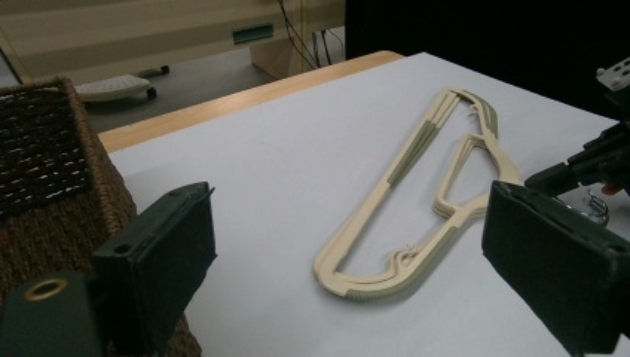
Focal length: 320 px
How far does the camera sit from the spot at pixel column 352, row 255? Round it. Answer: 29 cm
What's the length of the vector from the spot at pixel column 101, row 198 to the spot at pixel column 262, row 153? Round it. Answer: 25 cm
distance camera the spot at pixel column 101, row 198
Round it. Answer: 16 cm
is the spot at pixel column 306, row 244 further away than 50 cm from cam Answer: No
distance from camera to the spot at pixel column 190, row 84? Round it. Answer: 194 cm
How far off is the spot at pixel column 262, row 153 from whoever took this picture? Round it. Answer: 40 cm
